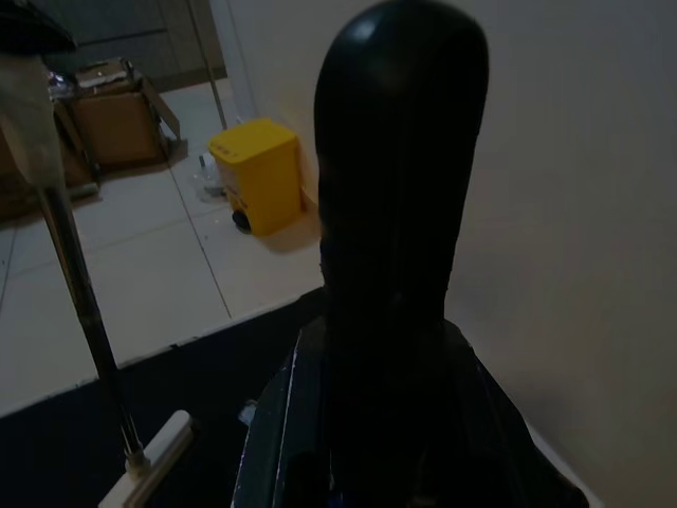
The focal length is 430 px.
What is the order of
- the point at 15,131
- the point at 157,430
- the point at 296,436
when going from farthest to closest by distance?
the point at 157,430, the point at 15,131, the point at 296,436

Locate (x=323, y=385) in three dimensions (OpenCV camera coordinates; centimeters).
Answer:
(-0.2, 2.3, 7.2)

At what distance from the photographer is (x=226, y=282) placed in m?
1.083

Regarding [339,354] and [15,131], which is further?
[15,131]

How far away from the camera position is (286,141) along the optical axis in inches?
44.33

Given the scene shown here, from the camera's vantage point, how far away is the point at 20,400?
870 millimetres

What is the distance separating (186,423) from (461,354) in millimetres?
684

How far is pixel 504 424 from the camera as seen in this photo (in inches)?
2.59

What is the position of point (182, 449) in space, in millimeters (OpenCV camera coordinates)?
(-235, 301, 647)

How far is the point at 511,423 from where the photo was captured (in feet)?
0.218

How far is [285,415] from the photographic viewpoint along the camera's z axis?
67 mm

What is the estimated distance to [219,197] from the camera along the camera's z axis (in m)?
1.398

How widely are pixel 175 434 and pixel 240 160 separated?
2.211 ft

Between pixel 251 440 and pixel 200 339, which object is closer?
pixel 251 440

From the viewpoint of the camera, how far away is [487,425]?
0.213 ft

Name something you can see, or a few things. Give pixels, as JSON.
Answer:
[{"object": "black dustpan handle", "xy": [397, 212]}]

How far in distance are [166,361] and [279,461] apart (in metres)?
0.928
